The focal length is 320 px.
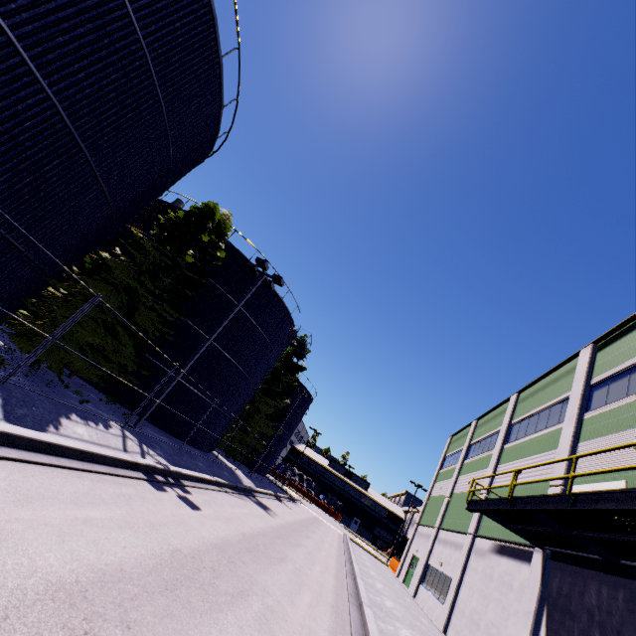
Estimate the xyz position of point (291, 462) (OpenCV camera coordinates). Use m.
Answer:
(-6.33, 34.76, 76.44)

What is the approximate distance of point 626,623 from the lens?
8.17 m

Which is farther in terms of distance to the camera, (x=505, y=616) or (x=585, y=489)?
(x=505, y=616)

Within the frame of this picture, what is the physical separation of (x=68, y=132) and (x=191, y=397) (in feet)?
52.5

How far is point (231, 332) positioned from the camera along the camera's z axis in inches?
882

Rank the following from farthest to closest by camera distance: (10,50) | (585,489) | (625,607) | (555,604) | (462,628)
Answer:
(462,628) > (585,489) > (555,604) > (625,607) > (10,50)

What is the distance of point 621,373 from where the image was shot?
1330 cm

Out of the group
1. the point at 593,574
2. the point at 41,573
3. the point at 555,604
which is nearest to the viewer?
the point at 41,573

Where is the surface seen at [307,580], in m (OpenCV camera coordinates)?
(-0.33, 8.35, 10.10)

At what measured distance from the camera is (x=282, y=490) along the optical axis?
42.9 metres

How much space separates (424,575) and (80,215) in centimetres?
3114

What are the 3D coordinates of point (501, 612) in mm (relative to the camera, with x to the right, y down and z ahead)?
(7617, 12241, 13211)

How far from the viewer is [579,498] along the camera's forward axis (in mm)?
7035

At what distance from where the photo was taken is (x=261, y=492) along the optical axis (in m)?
23.0

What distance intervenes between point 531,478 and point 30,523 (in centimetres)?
1945

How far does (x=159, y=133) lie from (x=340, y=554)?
25.5 m

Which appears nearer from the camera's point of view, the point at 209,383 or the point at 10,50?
the point at 10,50

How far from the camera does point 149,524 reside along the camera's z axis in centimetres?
644

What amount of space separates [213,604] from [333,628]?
14.2ft

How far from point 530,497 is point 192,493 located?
10.5 metres

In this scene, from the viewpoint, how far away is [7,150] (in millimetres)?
7746

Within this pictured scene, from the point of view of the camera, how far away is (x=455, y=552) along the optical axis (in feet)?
67.4

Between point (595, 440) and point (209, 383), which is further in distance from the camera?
point (209, 383)
